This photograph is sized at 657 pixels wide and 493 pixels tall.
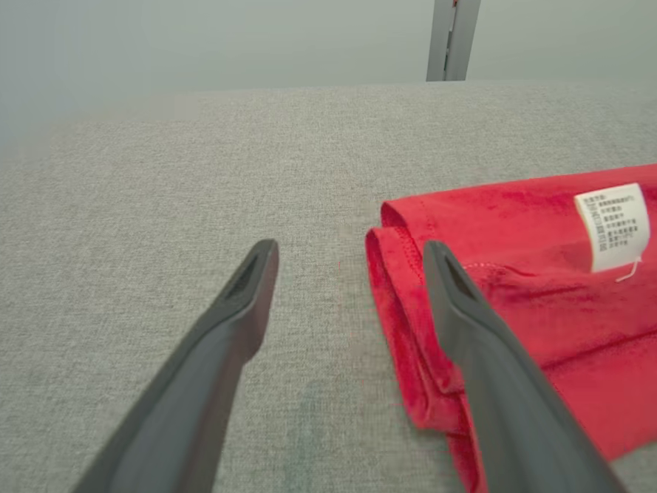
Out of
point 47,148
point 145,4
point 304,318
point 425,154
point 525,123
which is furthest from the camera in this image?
point 145,4

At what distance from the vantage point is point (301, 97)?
0.349 meters

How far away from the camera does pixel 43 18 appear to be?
22.81 inches

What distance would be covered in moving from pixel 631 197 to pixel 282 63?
2.033 ft

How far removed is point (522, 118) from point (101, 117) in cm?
39.8

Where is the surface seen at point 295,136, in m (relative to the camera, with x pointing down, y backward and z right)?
(-0.089, -0.285, -0.025)

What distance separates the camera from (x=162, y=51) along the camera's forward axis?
61.9cm

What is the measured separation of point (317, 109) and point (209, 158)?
11.2 cm

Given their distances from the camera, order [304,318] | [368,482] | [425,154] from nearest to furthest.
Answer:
1. [368,482]
2. [304,318]
3. [425,154]

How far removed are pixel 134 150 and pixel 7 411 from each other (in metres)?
0.207

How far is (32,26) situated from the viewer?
23.11 inches

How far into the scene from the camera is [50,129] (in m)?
0.355

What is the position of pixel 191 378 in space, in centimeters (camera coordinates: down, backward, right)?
(2.4, -6.7, -2.5)

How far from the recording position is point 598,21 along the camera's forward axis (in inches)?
22.62

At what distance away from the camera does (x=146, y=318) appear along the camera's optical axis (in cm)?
17.7

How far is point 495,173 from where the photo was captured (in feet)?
0.764

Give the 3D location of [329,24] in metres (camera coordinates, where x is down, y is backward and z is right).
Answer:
(-0.377, -0.589, 0.004)

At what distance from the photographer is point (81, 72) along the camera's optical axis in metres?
0.642

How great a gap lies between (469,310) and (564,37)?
75.3 centimetres

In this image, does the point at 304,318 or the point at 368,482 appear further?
the point at 304,318

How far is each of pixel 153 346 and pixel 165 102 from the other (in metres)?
0.294

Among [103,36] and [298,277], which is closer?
[298,277]

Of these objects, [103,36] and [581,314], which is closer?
[581,314]
